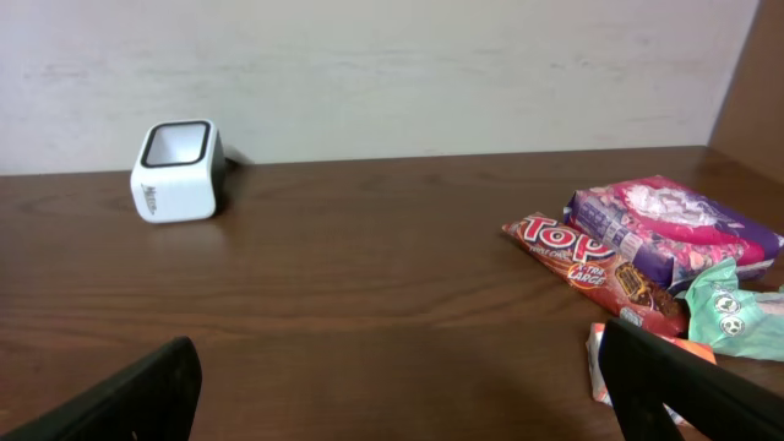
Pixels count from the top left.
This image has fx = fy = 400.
axial distance tip to the crinkled mint-green wipes pack	14.6 cm
the crinkled mint-green wipes pack left/right from fingers	23.9 cm to the right
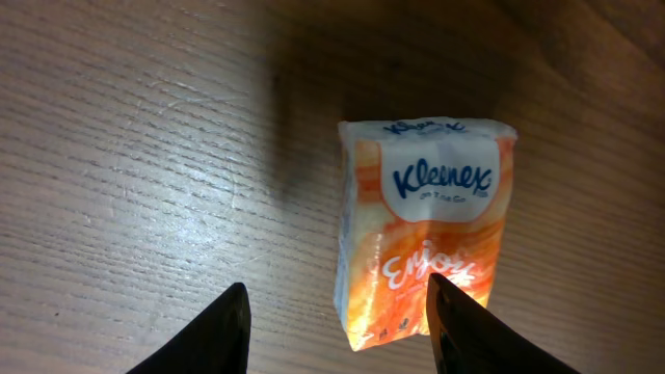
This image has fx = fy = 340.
axial distance tip to the small orange tissue packet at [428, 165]	1.0 cm
the small orange tissue packet left/right from fingers	2.6 cm to the right
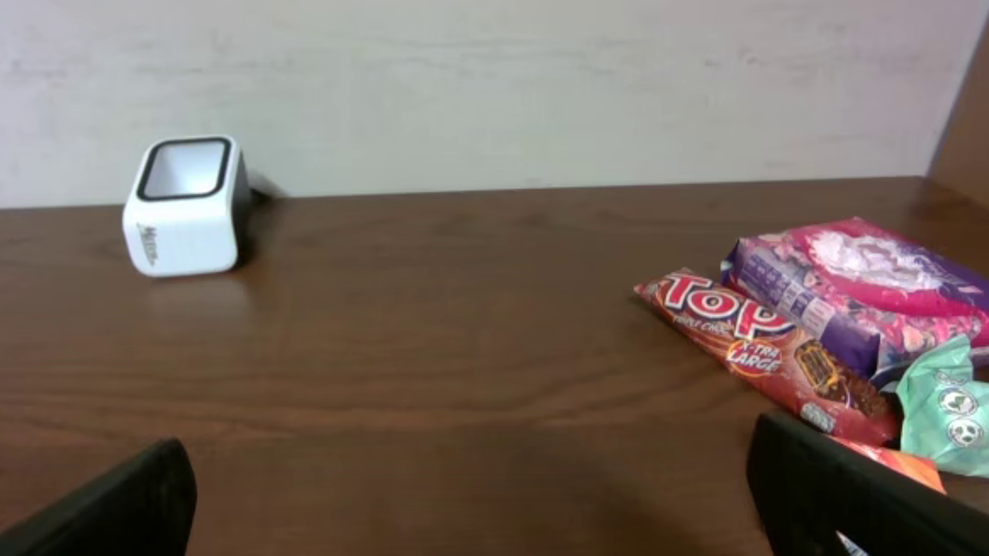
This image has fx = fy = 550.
axial distance tip to the crinkled mint-green wipes pack	14.8 cm
the crinkled mint-green wipes pack left/right from fingers	24.4 cm to the right
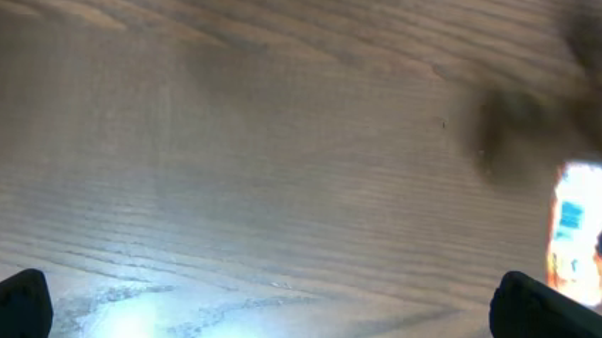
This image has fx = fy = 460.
axial distance tip to the small orange tissue packet	14.9 cm
the small orange tissue packet left/right from fingers	18.6 cm to the right
